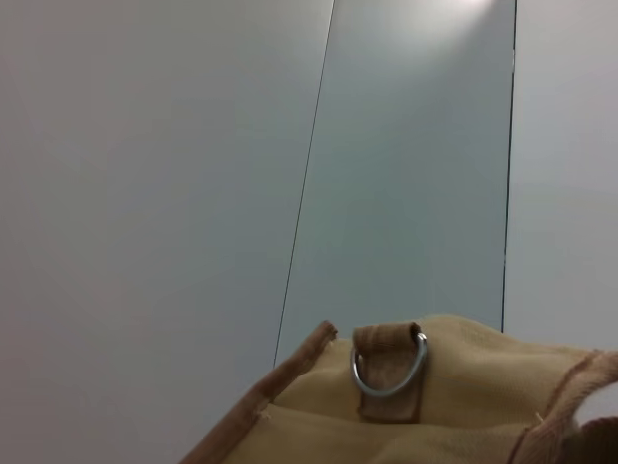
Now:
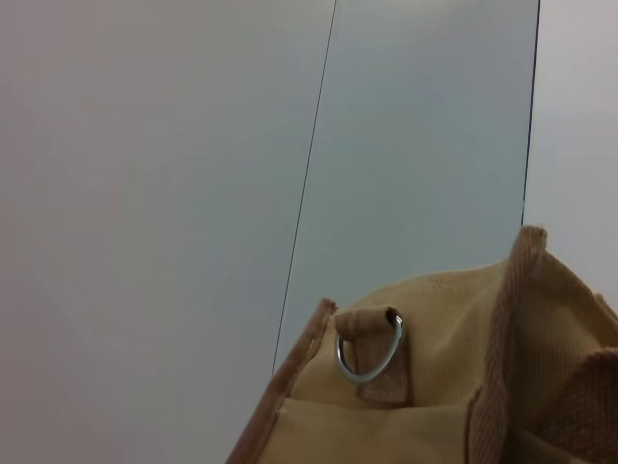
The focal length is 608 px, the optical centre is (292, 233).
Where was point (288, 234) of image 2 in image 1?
[277, 303]
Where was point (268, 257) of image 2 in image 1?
[258, 326]
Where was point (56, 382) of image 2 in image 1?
[51, 453]
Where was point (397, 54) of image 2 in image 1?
[379, 132]
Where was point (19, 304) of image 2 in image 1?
[18, 376]
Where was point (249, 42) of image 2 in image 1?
[241, 124]
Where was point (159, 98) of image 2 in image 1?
[156, 177]
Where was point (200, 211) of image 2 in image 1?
[193, 282]
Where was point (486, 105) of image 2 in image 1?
[464, 178]
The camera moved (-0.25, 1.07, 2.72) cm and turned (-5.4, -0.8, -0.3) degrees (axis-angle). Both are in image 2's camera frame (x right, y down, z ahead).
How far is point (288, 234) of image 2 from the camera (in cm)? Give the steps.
Match in image 1: (277, 303)
Lens distortion: small
Corrected for the turn = (277, 303) rotated by (5.4, 0.8, 0.3) degrees = (285, 245)
Parallax in y = 245 - 234 = 11 px
Pixels from centre = 245 - 233 = 12 px
Depth = (focal length × move down - pixels from centre × move ahead) / parallax = (608 × 1.07 - 12 × 2.72) / 11 = (650.56 - 32.64) / 11 = 617.92 / 11 = 56.2 cm
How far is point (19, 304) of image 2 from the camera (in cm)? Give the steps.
Match in image 1: (18, 376)
Lens distortion: small
Corrected for the turn = (18, 376) rotated by (5.4, 0.8, 0.3) degrees = (32, 315)
Parallax in x = 32 - 19 = 13 px
Pixels from centre = 32 - 292 = -260 px
Depth = (focal length × move right - pixels from centre × move ahead) / parallax = (608 × (-0.25) - (-260) × 2.72) / 13 = (-152 - (-707.2)) / 13 = 555.2 / 13 = 42.7 cm
